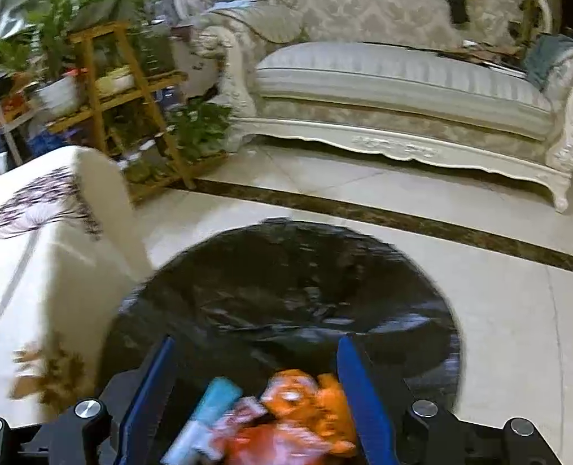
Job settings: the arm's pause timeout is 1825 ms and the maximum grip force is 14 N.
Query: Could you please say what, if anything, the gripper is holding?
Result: The gripper does not appear to be holding anything.
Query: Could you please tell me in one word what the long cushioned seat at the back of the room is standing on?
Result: Floor
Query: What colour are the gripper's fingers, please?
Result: Dark blue and black
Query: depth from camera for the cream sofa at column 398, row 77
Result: From the viewpoint of this photo, the cream sofa at column 398, row 77 is 1.178 meters away.
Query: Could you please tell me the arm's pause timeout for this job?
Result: 1825 ms
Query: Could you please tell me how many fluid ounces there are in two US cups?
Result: 16 fluid ounces
